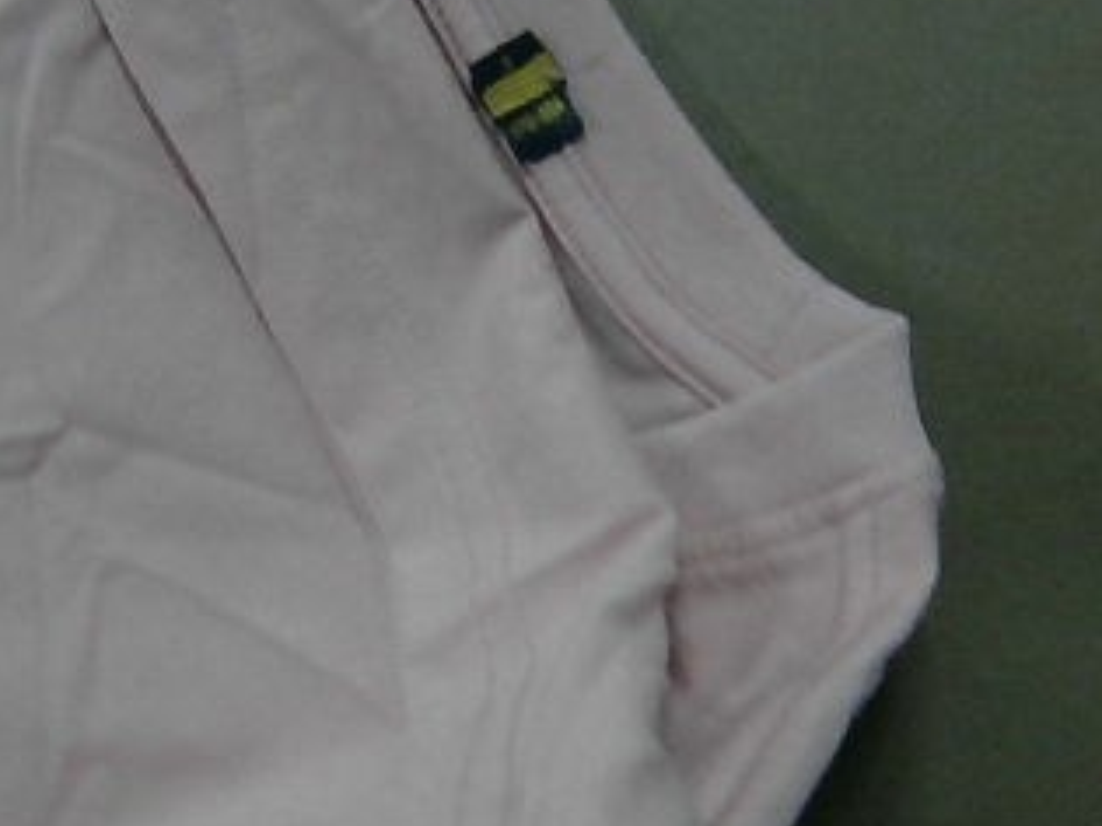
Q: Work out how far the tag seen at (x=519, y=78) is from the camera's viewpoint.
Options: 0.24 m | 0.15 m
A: 0.24 m
